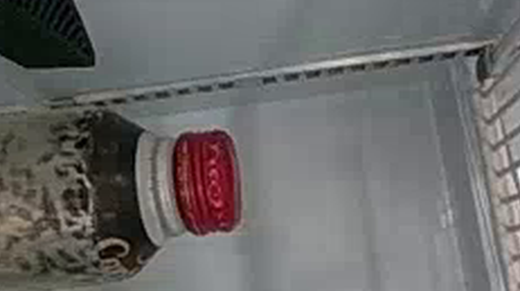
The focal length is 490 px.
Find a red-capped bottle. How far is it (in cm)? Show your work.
Pixel: (25, 201)
Endpoints: (44, 114), (57, 287)
Size in pixels = √((57 - 44)² + (287 - 114)²) = 173 px
True size ≈ 6.0 cm
Depth = focal length × true size / size in pixels = 490 × 6.0 / 173 = 17.0 cm
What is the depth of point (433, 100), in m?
0.32
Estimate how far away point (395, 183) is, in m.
0.32
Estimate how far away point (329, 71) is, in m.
0.31
